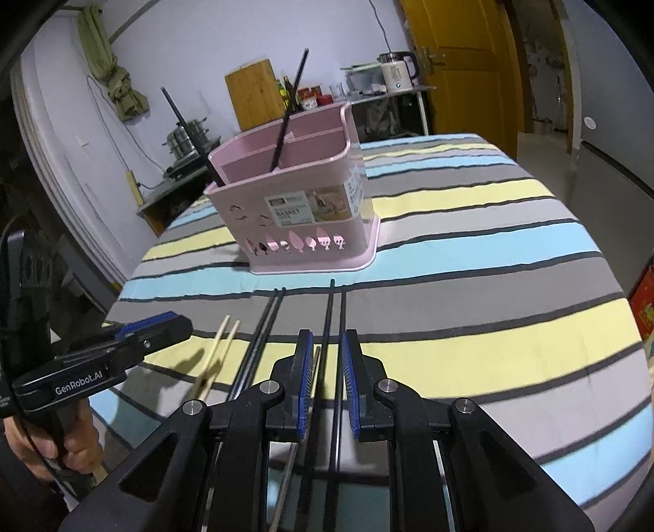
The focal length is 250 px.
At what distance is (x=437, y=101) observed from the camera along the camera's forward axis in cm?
114.6

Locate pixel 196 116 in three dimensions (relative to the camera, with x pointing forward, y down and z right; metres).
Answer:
(1.283, -1.061, -0.865)

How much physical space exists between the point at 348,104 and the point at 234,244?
24.2 centimetres

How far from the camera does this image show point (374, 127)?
1.42 meters

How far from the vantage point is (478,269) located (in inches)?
7.31

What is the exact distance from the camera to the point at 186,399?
7.38 inches

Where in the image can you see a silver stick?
[317, 360]

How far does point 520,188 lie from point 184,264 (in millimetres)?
499

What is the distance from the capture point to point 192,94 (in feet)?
3.85

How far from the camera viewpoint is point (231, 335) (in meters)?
0.22

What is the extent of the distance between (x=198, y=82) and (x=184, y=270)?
1604 millimetres

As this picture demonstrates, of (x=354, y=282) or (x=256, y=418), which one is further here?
(x=354, y=282)

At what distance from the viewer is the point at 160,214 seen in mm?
1321

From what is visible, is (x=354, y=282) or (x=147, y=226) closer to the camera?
(x=354, y=282)

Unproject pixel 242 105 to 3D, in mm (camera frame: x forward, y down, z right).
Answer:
(1290, -1086, -533)

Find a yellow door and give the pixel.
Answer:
(458,61)

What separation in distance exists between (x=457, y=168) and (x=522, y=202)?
12.3cm

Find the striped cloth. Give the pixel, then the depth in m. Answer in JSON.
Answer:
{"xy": [491, 246], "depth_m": 0.196}

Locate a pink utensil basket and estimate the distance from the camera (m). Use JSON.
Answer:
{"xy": [299, 205], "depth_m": 0.204}

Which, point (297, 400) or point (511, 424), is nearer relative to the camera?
point (297, 400)

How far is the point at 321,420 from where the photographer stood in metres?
0.15
